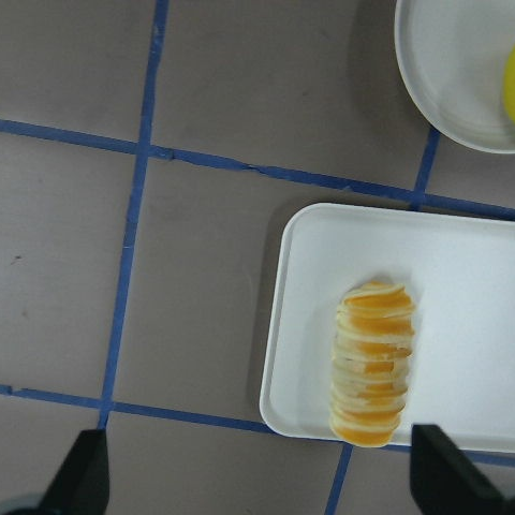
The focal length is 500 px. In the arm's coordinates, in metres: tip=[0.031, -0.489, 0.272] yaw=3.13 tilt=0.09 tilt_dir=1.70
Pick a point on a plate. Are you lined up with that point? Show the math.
Plate: pixel (480, 278)
Going straight down, the gripper lands at: (229, 265)
Error right in the picture ~ 0.224 m
Error up in the picture ~ -0.015 m
Picture right, in the arm's axes = (cos(yaw), sin(yaw)) = (cos(3.13), sin(3.13)) = (-1.000, 0.012)
Picture up, in the arm's axes = (-sin(yaw), cos(yaw)) = (-0.012, -1.000)
Move = error right * picture right + error up * picture up = 0.224 * (-1.000, 0.012) + (-0.015) * (-0.012, -1.000) = (-0.224, 0.018) m
New position = tip + move = (0.031, -0.489) + (-0.224, 0.018) = (-0.193, -0.471) m
Distance to move = sqrt((-0.224)**2 + 0.018**2) = 0.225 m
Lined up (within 0.02 m)? 0.225 >= 0.02, so no
